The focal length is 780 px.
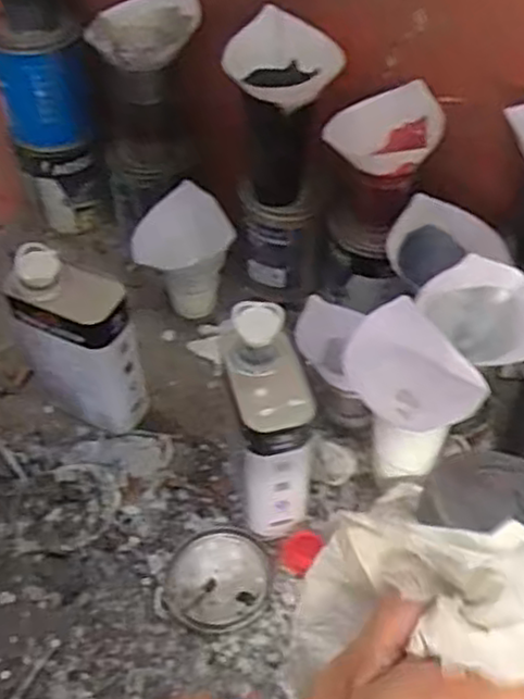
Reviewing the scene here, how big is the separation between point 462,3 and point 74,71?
409 millimetres

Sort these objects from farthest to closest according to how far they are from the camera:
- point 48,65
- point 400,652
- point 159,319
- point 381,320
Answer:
point 159,319
point 48,65
point 381,320
point 400,652

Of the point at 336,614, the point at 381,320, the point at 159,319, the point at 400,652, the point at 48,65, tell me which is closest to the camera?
the point at 400,652

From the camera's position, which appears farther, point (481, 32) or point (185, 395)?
point (185, 395)

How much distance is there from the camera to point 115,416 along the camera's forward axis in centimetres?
81.4

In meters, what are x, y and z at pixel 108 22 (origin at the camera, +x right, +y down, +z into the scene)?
(-0.155, -0.331, 0.793)

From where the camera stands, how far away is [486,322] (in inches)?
29.64

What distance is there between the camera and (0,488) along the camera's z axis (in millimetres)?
796

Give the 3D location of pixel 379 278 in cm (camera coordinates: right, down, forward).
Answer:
(12.9, -7.7, 84.5)

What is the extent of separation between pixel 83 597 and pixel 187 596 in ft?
0.308

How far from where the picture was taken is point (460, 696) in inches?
12.23

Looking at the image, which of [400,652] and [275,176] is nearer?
[400,652]

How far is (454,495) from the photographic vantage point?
374mm

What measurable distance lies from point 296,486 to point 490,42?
0.455 metres

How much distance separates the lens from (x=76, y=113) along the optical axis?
2.934ft

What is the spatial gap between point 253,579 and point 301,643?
0.334 meters

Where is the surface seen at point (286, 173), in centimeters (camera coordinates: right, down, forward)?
(2.7, -19.1, 84.3)

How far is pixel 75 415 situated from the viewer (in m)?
0.852

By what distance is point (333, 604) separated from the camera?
383 mm

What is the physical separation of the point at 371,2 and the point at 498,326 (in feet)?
1.121

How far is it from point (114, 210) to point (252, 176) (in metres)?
0.212

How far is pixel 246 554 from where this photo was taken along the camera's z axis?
0.732 m

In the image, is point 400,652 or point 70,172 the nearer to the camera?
point 400,652
